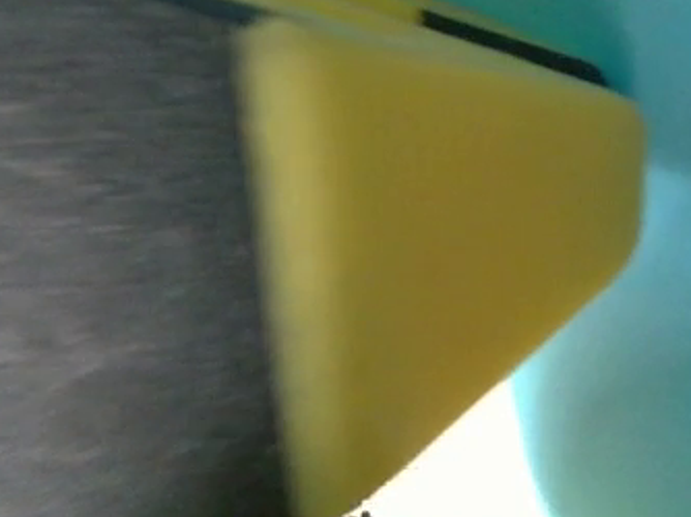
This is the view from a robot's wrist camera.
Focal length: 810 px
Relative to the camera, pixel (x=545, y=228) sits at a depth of 63 millimetres.
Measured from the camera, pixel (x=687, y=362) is 91 millimetres away.
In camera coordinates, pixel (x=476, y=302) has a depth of 60 millimetres.
